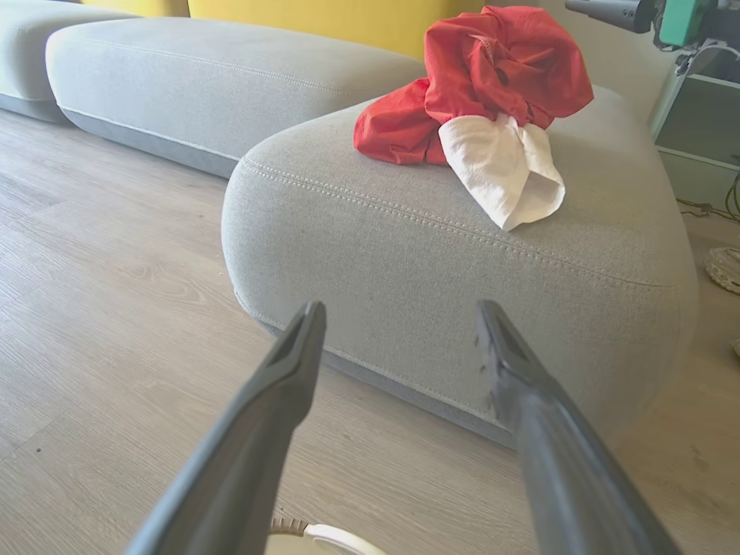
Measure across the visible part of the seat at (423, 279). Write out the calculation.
True size: about 56.7 cm
Endpoints: (236, 295), (692, 258)
Size in the image = sqrt((692 - 236)^2 + (295 - 258)^2) = 457 px
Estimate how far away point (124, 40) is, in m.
0.993
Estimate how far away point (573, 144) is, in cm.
51.0
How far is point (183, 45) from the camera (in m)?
0.967
